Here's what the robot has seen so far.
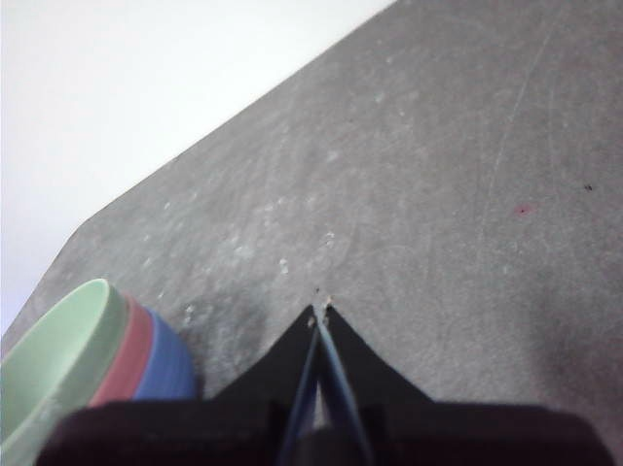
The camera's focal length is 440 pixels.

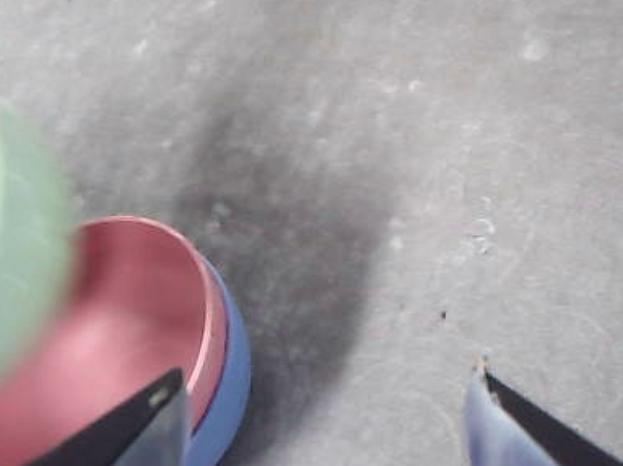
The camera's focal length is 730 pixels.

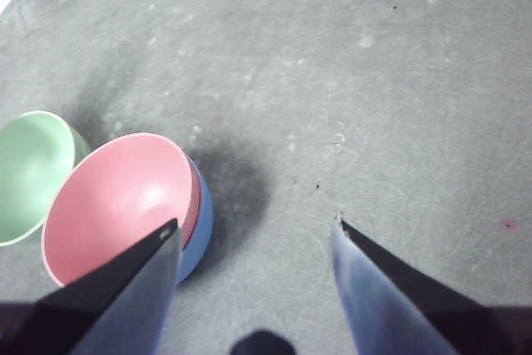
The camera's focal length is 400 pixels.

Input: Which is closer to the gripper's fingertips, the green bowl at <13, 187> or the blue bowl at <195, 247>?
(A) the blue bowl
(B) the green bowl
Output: A
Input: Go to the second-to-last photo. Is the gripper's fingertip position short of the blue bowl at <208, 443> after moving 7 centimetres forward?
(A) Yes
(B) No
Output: A
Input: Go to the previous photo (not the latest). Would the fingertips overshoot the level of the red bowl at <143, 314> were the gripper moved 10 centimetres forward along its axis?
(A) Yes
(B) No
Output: B
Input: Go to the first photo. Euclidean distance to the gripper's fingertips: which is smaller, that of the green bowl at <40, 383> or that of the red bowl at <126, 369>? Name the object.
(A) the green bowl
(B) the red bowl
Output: B
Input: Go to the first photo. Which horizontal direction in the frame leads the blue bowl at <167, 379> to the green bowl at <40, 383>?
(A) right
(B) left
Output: B
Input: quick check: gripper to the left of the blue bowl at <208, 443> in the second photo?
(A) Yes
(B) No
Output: B
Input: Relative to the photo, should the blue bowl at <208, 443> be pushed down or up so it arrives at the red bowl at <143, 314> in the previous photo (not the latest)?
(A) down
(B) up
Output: B
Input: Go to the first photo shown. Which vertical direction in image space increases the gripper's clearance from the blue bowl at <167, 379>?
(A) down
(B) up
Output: B
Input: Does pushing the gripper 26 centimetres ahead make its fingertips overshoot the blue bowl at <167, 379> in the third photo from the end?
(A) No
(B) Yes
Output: B
